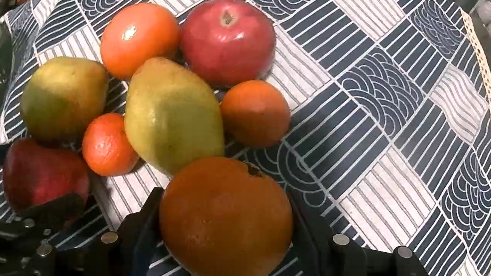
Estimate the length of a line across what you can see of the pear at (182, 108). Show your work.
Physical size: about 5.7 cm
Opposite edges: (125, 131), (214, 96)
Size in pixels = sqrt((214 - 125)^2 + (131 - 96)^2) = 96 px
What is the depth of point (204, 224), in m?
0.081
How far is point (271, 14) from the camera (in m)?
0.199
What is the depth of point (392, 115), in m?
0.163
